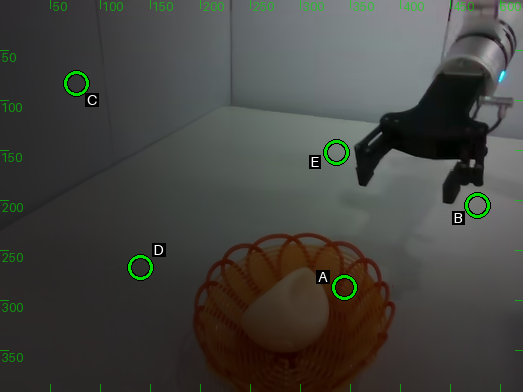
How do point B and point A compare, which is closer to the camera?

point A

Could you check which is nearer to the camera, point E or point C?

point C

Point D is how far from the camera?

19.3 in

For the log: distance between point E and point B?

8.9 in

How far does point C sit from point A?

15.8 in

